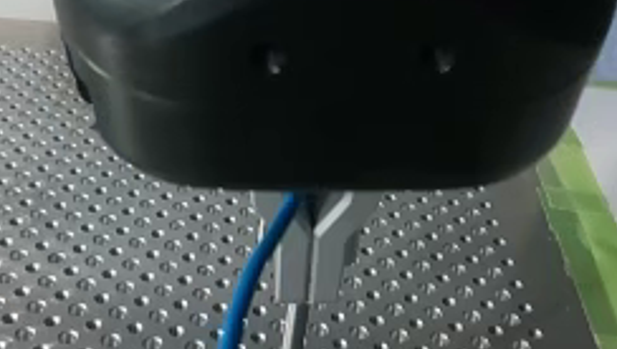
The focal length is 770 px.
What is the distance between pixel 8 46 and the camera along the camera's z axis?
0.628m

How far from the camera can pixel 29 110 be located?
1.772ft

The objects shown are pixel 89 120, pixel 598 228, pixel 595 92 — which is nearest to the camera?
pixel 598 228

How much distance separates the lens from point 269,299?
39.3cm

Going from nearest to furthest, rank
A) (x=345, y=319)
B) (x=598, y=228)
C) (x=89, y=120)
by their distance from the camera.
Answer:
(x=345, y=319)
(x=598, y=228)
(x=89, y=120)

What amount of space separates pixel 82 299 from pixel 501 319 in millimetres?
215

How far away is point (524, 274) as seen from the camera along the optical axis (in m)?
0.438

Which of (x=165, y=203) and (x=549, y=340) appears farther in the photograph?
(x=165, y=203)

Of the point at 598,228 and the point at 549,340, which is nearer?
the point at 549,340

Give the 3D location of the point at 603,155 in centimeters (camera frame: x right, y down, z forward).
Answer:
(21.3, -1.3, 58.1)

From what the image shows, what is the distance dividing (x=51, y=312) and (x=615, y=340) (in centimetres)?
28.4

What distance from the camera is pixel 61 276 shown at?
388mm

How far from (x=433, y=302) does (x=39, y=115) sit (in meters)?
0.306

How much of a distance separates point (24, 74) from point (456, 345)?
393 millimetres

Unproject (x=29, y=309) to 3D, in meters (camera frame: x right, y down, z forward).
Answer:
(-0.138, 0.066, 0.367)

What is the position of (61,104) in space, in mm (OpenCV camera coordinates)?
(-179, -51, 555)

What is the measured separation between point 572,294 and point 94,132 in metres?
0.319

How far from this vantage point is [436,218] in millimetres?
478

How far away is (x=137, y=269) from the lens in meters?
0.401

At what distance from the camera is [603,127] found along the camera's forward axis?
627 millimetres

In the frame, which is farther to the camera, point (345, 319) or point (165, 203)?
point (165, 203)

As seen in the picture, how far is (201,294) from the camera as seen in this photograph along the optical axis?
1.289 feet

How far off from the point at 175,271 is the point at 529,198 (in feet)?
0.793
